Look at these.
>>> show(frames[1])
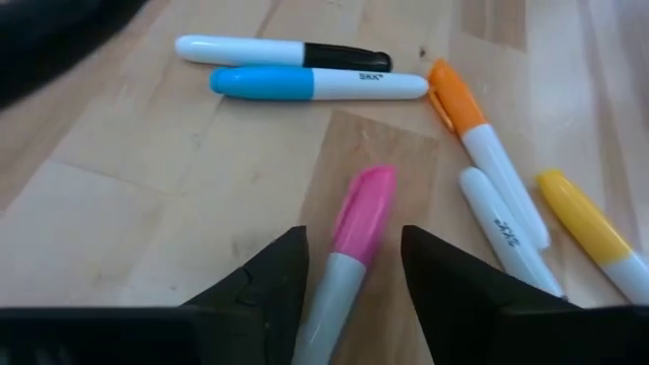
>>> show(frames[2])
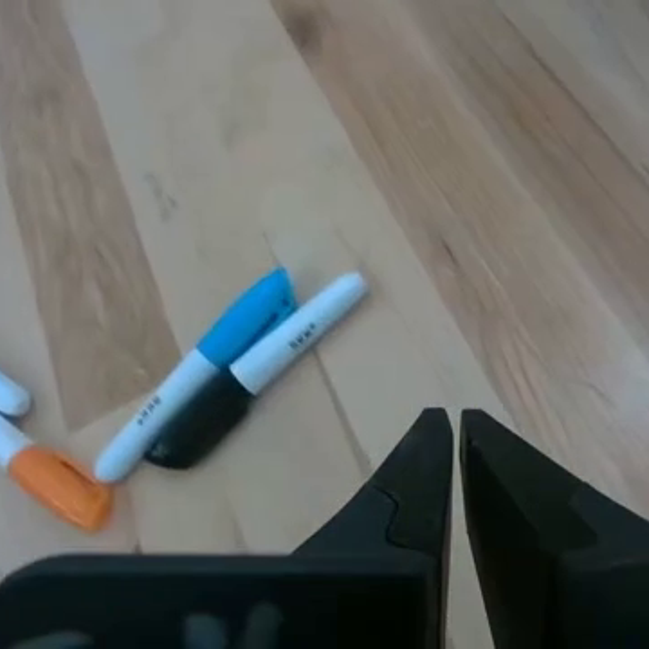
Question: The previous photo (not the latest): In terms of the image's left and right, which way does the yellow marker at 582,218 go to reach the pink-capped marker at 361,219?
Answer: Left.

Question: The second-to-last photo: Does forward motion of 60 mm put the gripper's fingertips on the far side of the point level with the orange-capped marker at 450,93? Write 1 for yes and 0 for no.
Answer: 1

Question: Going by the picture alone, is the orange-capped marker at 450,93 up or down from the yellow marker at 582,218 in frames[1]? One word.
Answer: Up.

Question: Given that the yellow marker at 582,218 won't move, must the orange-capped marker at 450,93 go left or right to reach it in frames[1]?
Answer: Right.

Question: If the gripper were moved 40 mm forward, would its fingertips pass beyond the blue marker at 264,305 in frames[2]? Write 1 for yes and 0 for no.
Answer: 0

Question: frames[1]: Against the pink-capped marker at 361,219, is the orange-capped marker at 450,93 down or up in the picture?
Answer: Up.

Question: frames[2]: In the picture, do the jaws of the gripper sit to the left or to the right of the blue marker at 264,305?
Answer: Right.

